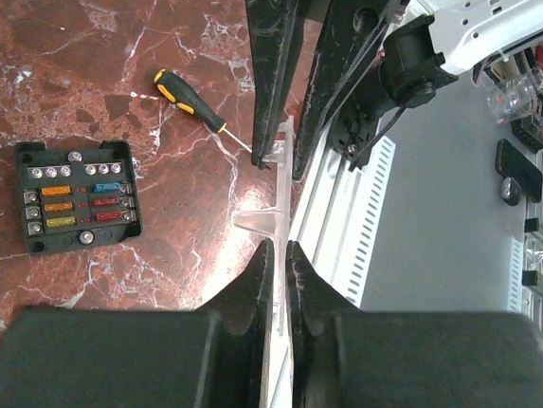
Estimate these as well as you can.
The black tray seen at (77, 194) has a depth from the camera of 306 mm.
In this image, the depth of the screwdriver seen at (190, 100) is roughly 378 mm.
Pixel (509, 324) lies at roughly 33 mm from the camera.
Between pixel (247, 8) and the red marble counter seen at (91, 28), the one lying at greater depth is the red marble counter seen at (91, 28).
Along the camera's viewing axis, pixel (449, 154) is 619 mm out.
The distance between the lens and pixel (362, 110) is 507 mm.
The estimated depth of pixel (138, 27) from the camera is 387 mm.
